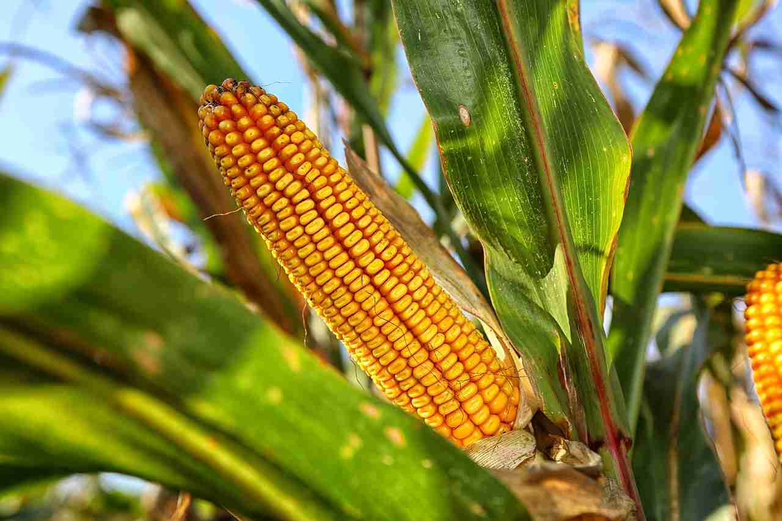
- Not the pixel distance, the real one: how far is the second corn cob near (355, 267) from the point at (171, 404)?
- approx. 13.5 cm
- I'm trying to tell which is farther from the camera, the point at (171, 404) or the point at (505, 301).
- the point at (505, 301)
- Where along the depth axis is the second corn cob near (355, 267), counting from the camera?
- approx. 41.5 cm
